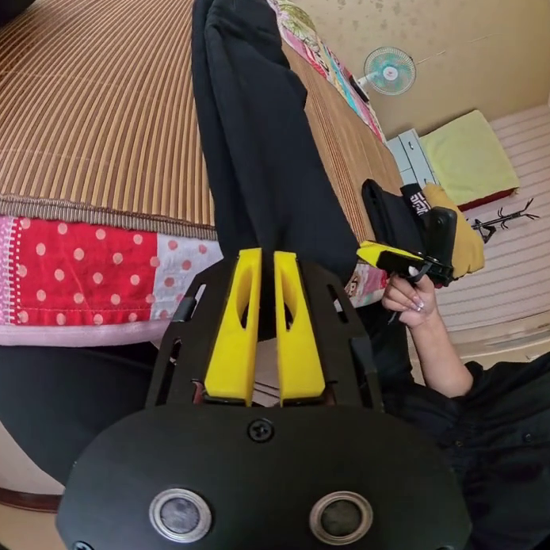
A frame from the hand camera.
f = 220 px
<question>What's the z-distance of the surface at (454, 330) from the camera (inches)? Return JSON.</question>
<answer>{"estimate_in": 98.4}</answer>
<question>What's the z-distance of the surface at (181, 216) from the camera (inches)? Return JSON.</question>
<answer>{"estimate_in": 8.6}</answer>
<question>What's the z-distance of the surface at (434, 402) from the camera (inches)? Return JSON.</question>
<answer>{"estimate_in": 12.8}</answer>
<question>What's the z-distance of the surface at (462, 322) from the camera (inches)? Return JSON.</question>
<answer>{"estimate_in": 95.5}</answer>
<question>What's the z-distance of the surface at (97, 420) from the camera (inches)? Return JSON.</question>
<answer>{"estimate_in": 5.4}</answer>
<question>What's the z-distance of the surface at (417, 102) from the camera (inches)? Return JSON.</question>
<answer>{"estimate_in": 66.6}</answer>
